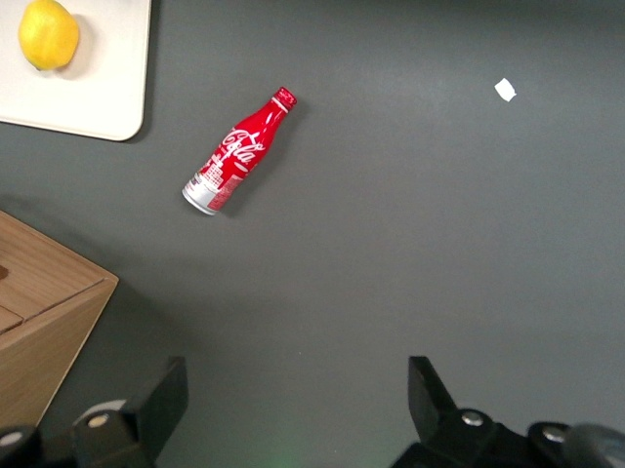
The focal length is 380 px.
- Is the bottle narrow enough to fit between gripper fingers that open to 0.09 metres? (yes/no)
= yes
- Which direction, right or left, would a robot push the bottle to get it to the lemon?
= left
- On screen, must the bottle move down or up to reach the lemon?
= up
